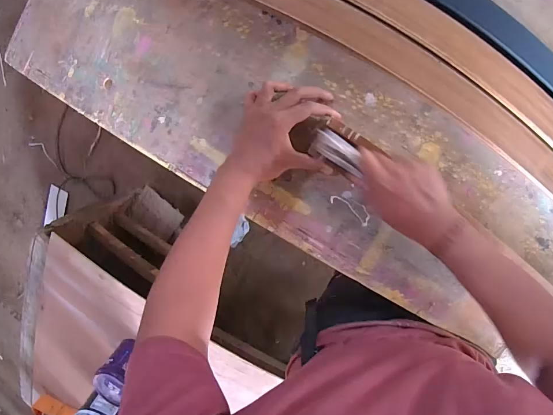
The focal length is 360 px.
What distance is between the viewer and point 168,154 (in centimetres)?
55.7

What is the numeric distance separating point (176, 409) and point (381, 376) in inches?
8.42

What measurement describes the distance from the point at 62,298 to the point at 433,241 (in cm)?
85.7

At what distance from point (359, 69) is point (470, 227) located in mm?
278

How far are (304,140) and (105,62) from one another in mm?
379

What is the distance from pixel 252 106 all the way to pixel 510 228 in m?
0.464

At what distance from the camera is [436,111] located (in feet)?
1.591

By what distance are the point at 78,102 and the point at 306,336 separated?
0.578 meters

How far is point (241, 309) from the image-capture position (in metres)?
1.452

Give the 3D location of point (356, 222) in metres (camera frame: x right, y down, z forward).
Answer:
(0.122, 0.023, 0.539)

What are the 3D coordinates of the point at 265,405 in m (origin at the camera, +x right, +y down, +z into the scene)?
(-0.015, 0.189, 0.304)

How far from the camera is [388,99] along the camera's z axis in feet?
1.612

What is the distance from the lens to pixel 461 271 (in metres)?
0.381

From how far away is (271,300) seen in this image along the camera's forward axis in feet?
4.827

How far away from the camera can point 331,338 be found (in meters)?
0.544

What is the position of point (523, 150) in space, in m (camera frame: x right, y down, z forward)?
(0.368, -0.092, 0.438)

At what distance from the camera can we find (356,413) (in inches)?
10.43

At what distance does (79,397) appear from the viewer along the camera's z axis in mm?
869
